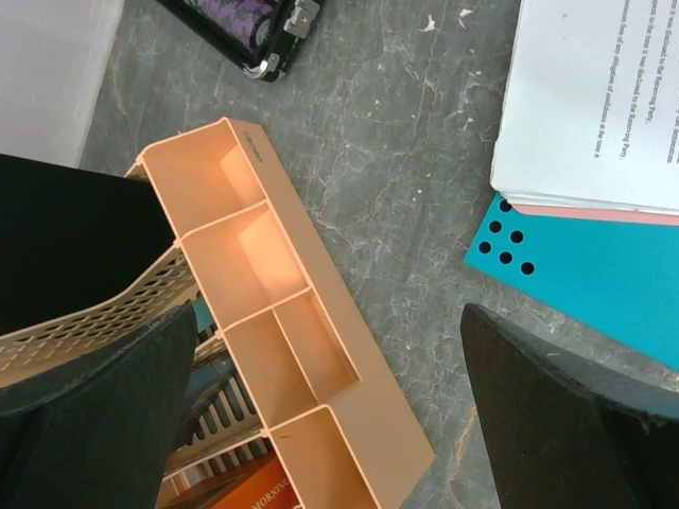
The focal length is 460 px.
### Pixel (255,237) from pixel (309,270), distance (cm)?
7.2

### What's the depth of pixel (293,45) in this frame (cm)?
36.9

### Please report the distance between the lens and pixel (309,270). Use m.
0.358

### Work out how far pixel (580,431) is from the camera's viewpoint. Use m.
0.078

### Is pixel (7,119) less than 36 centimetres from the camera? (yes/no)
No

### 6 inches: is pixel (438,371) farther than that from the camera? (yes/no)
Yes

